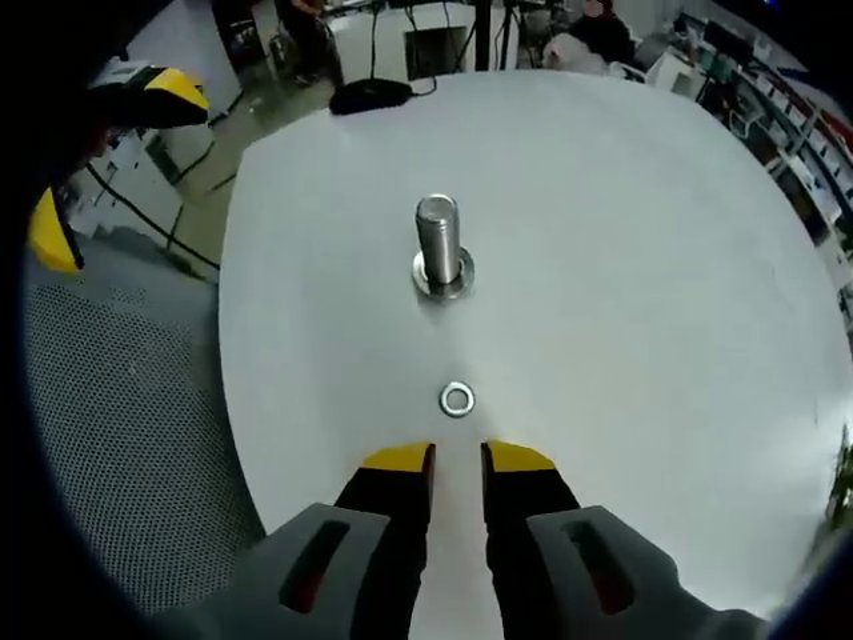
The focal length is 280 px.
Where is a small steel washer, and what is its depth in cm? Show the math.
Position in the image: (451, 387)
Endpoints: (457, 382), (457, 418)
Span in pixels = 418 - 382 = 36 px
True span ≈ 2.0 cm
Distance from the camera = focal length × true span / span in pixels = 280 × 2.0 / 36 = 15.6 cm
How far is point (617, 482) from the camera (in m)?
0.124
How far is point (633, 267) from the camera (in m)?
0.178
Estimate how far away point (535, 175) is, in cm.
21.7
